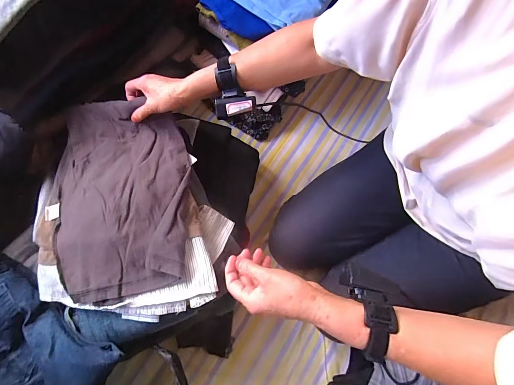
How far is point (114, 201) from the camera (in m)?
0.484
